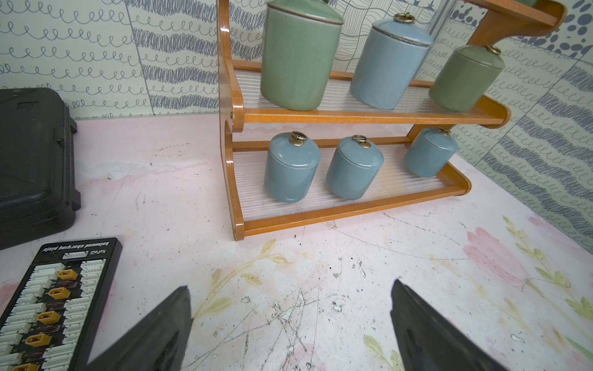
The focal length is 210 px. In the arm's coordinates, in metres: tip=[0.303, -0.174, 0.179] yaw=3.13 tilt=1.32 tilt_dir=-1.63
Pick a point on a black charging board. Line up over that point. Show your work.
Black charging board: at (54, 298)
Going straight down, the gripper lands at: (261, 369)
Error right in the image ≈ -0.199 m
Error up in the image ≈ 0.040 m
Image right, in the arm's axes = (cos(yaw), sin(yaw)) = (cos(3.13), sin(3.13)) = (-1.000, 0.012)
Image up, in the arm's axes = (-sin(yaw), cos(yaw)) = (-0.012, -1.000)
Move = error right × image right + error up × image up = -0.199 × (-1.000, 0.012) + 0.040 × (-0.012, -1.000) = (0.199, -0.042) m
Target = tip + move = (0.303, -0.174) + (0.199, -0.042) = (0.502, -0.216) m
Length of the move = √(0.199² + (-0.042)²) = 0.203 m
Already lined up (within 0.02 m)? 0.203 ≥ 0.02, so no
